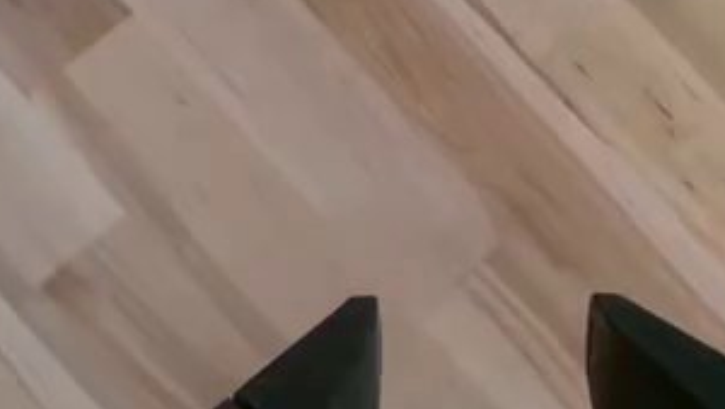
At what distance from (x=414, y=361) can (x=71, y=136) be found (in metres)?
0.13

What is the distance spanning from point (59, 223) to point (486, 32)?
0.15m

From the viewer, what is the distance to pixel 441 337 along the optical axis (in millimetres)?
252

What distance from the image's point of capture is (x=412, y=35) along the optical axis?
26.9 centimetres

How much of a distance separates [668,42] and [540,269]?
0.10 metres

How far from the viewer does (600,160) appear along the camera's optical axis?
26.6 centimetres

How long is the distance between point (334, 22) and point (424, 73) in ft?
0.12

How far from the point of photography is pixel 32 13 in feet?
0.86

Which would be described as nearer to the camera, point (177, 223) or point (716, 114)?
point (177, 223)

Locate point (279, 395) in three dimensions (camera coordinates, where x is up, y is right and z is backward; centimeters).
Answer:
(-1.8, -0.8, -7.6)

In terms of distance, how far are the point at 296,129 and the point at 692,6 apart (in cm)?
15.2

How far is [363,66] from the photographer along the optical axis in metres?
0.27

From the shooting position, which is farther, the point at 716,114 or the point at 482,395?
the point at 716,114

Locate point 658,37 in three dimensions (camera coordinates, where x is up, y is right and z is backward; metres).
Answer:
(0.060, 0.108, -0.276)

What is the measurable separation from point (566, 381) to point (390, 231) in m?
0.07

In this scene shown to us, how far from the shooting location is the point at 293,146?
0.850 feet

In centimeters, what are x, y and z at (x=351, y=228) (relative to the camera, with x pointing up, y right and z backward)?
(-0.8, -0.3, -25.6)

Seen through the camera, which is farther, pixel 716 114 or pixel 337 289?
pixel 716 114

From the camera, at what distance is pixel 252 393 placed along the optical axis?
3.05 inches

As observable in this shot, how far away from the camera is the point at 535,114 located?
26.7cm

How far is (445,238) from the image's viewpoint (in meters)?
0.26
